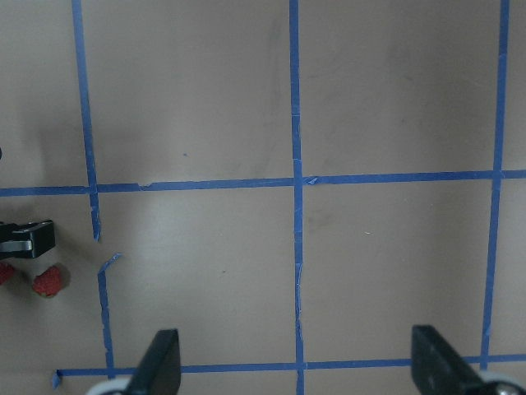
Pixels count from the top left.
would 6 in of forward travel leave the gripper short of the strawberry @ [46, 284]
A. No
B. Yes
B.
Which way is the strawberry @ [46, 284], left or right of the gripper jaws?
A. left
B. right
A.
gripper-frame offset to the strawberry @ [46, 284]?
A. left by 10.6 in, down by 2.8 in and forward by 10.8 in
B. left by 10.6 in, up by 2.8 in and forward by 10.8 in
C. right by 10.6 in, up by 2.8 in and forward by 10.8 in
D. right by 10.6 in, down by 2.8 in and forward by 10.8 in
A.
